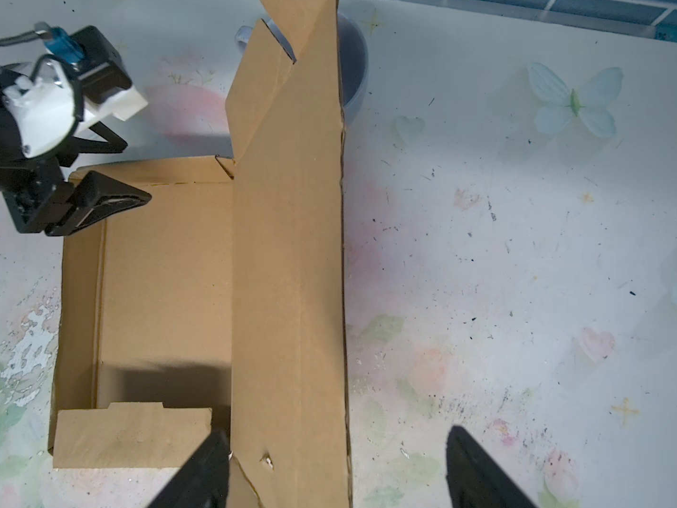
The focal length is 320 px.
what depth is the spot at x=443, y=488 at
Around 33.4 centimetres
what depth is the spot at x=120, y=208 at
Around 31.3 centimetres
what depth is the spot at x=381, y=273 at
Around 36.8 centimetres
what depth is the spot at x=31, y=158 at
Around 23.1 centimetres
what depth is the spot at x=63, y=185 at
Around 24.5 centimetres
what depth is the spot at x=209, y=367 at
Around 35.7 centimetres
